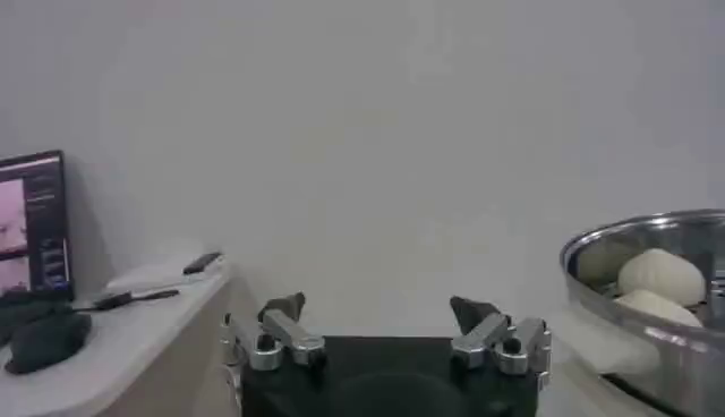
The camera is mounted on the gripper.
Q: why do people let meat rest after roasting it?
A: resting helps the meat hold on to its juices when you cut it.
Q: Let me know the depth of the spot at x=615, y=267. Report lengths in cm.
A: 43.6
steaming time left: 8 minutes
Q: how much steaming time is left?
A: there are 8 minutes of steaming time left.
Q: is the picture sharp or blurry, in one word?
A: blurry
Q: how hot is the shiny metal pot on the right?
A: i can't tell its temperature from a photo.
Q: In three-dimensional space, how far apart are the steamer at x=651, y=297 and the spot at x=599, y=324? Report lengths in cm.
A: 6.7
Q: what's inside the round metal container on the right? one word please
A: buns
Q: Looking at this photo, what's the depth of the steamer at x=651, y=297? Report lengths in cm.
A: 32.2
